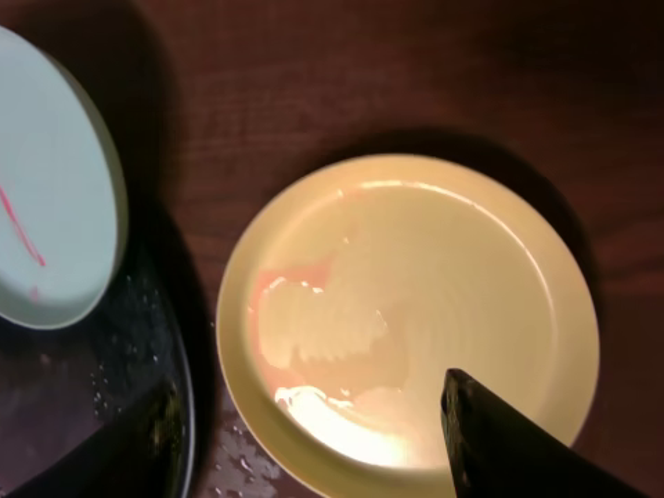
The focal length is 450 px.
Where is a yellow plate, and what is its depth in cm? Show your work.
Position in the image: (403, 277)
Opposite edges: (234, 401), (567, 252)
Size in the image = √((567 − 234)² + (401 − 252)²) = 365 px
Real size ≈ 18.5 cm
Distance from the camera = focal length × real size ÷ size in the image = 450 × 18.5 ÷ 365 = 22.8 cm
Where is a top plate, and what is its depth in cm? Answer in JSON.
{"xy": [13, 170], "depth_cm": 28.8}
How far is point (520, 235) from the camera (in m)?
0.206
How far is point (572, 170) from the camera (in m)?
0.215
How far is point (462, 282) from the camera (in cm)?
22.2
